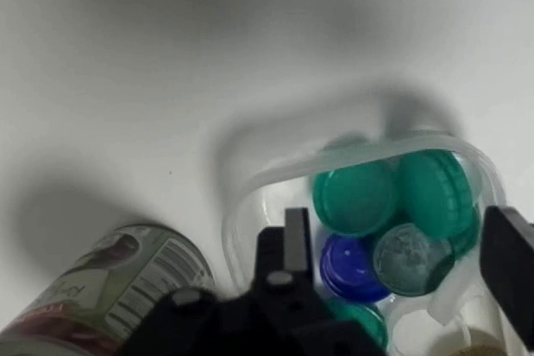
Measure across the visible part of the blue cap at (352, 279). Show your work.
True size ~ 3.7 cm
Edges: (335, 235), (362, 303)
Size in pixels = sqrt((362 - 335)**2 + (303 - 235)**2) = 73 px
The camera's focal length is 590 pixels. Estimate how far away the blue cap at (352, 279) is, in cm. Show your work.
Distance from the camera = focal length * true size / size in pixels = 590 * 3.7 / 73 = 29.9 cm
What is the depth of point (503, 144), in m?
0.269
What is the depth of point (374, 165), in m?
0.261
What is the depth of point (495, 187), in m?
0.273
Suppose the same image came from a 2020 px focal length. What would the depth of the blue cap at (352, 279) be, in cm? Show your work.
Distance from the camera = focal length * true size / size in pixels = 2020 * 3.7 / 73 = 102.4 cm
